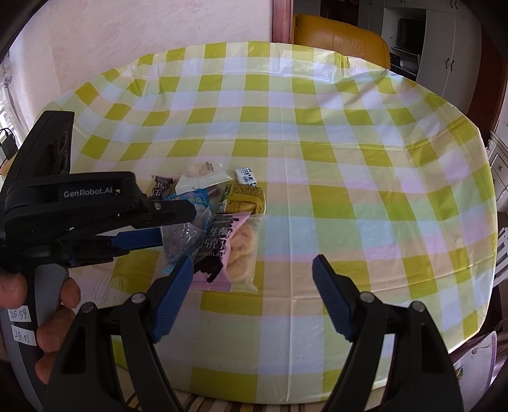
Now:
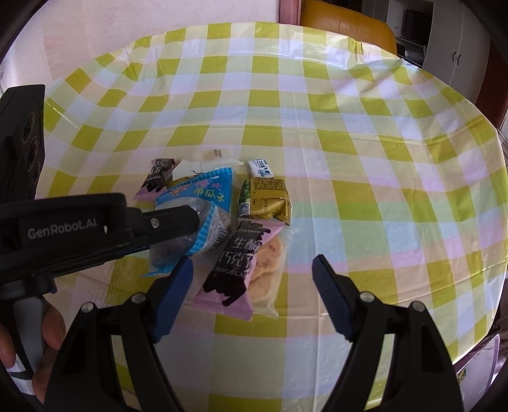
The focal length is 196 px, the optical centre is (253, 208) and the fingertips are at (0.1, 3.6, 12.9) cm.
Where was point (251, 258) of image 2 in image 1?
[224, 242]
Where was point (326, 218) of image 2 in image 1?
[301, 216]
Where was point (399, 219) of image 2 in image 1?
[374, 218]
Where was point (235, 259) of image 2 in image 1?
[212, 244]
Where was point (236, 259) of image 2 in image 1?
[212, 243]
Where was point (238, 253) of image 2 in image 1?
[214, 239]
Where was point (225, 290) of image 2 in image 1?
[207, 269]
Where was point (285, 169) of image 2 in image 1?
[267, 176]
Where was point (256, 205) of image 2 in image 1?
[231, 205]
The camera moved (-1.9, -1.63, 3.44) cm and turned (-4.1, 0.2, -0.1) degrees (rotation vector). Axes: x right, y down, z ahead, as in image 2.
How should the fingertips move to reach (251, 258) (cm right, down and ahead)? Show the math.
In image 1: (224, 242)
Lens distortion: small
Without the rotation = (224, 242) rotated by (4.1, -0.2, 0.1) degrees = (224, 228)
Shift in y = 228 - 258 = -30 px
Pixels from centre = 228 - 208 = 20 px
Depth = (focal length * move down - pixels from centre * move ahead) / shift = (196 * (-1.63) - 20 * 3.44) / (-30) = (-319.48 - 68.8) / (-30) = -388.28 / (-30) = 12.9 cm
Right of the camera = (x - centre x) * depth / focal length = (251 - 253) * 12.9 / 196 = -0.1 cm
Down from the camera = (y - centre y) * depth / focal length = (258 - 208) * 12.9 / 196 = 3.3 cm
Offset = (right, down, depth) - fingertips = (-0.1, 3.3, 12.9) - (0.1, 3.6, 12.9) = (-0.2, -0.3, 0.0) cm
Between the fingers? yes
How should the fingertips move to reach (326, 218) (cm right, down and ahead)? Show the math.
In image 1: (301, 216)
Lens distortion: too large to triangulate
Depth by eye ~ 18.9 cm
Right of the camera ~ 7.4 cm
Down from the camera ~ 0.9 cm
Offset = (right, down, depth) - fingertips = (7.4, 0.9, 18.9) - (0.1, 3.6, 12.9) = (7.3, -2.7, 6.0) cm
Between the fingers? no
